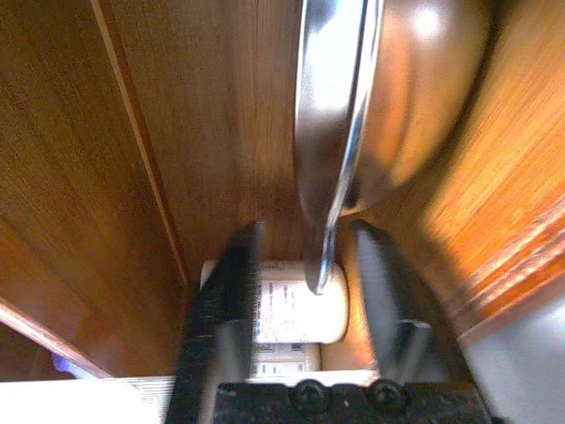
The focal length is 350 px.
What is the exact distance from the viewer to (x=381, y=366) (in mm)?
84

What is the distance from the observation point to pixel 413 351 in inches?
2.92

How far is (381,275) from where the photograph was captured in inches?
3.42

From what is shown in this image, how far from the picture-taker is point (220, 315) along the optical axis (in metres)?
0.072

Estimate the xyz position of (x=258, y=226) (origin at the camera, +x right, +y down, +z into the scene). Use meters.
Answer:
(-0.006, 0.005, 0.105)

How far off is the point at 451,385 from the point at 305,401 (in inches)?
0.98

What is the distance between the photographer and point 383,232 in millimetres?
96

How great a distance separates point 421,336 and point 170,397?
0.166 ft

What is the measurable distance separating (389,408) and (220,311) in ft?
0.120

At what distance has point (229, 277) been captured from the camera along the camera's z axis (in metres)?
0.083

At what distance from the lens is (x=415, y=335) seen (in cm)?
7.3

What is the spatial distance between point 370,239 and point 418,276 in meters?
0.016

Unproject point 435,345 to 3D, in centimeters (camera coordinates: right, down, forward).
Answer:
(3.2, 2.7, 7.0)

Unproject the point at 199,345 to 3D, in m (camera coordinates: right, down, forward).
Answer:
(-0.015, 0.026, 0.066)

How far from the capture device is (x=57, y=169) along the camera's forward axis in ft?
0.479

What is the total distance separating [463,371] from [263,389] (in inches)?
1.54

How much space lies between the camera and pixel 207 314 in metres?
0.073
